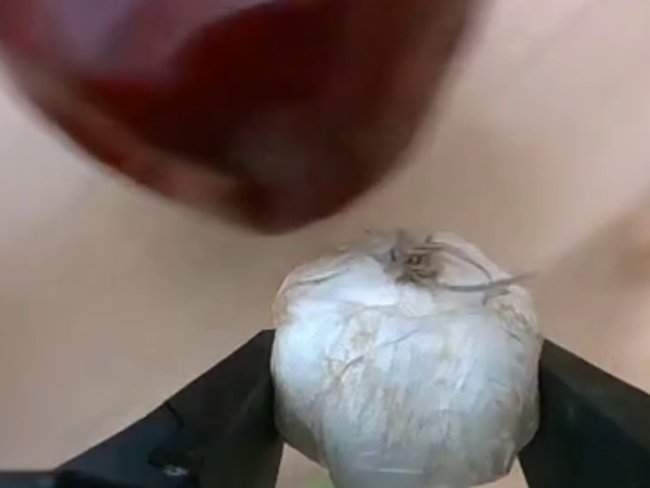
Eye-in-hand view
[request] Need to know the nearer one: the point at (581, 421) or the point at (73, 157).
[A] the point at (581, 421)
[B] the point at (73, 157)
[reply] A
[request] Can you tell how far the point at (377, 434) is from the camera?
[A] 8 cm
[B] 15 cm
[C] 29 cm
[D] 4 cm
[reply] A
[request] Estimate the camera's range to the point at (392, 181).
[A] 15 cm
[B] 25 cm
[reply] A
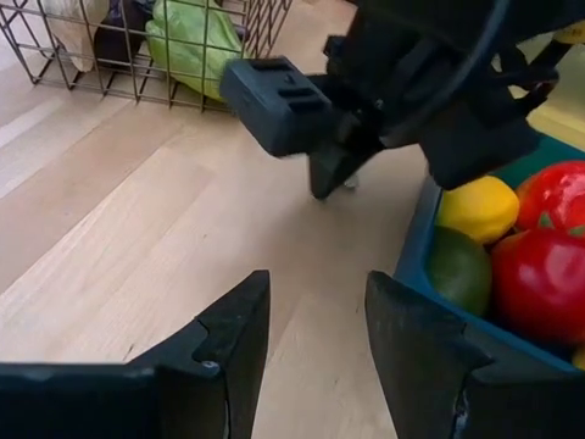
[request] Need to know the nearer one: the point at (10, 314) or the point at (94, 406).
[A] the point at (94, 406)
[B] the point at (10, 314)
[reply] A
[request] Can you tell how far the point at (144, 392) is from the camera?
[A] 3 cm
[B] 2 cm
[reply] A
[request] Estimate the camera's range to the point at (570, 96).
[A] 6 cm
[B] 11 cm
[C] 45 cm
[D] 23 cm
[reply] C
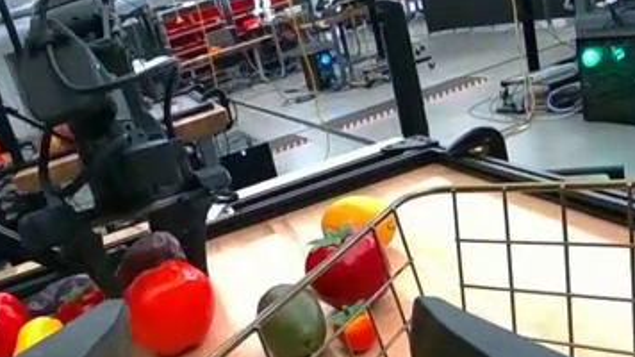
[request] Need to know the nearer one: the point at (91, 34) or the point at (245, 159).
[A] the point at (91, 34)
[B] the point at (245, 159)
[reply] A
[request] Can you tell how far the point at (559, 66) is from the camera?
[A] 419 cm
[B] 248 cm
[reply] A
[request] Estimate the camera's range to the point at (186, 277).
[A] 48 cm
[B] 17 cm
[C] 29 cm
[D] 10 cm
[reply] A
